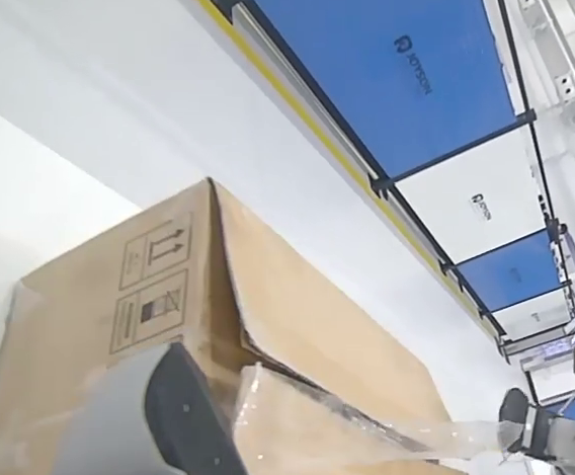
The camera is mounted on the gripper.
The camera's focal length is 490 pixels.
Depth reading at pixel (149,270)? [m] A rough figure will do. 0.3 m.
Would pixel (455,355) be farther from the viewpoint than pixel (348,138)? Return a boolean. True
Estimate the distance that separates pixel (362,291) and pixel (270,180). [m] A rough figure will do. 0.7 m.
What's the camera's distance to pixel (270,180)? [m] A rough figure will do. 2.2 m.
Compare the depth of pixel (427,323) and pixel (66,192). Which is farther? Pixel (427,323).
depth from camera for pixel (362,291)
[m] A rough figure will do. 2.5 m.
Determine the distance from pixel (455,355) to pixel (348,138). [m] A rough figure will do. 1.8 m.
